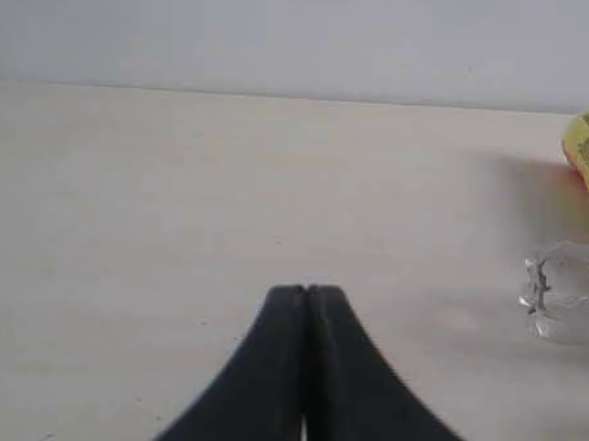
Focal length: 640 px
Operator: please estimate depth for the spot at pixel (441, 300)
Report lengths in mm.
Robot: 430 mm
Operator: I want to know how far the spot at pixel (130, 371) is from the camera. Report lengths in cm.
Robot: 36.7 cm
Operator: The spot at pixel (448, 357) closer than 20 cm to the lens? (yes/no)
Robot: No
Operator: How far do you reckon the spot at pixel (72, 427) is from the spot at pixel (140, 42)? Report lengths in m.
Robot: 0.430 m
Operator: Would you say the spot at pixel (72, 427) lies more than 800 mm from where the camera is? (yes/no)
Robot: No
